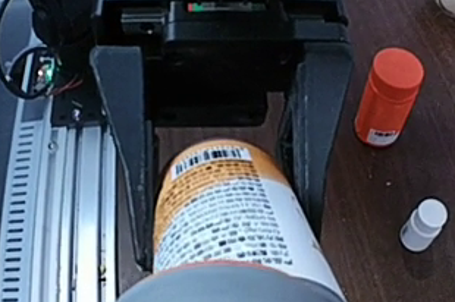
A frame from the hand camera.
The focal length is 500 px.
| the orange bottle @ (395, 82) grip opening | 5.1 cm |
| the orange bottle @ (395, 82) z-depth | 44.9 cm |
